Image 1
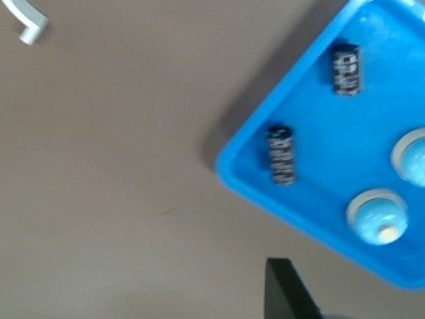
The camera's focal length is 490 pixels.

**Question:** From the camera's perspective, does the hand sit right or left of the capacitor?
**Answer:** left

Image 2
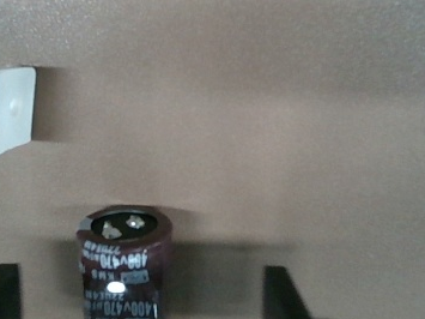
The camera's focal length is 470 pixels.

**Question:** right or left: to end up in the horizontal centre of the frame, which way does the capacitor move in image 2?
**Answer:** right

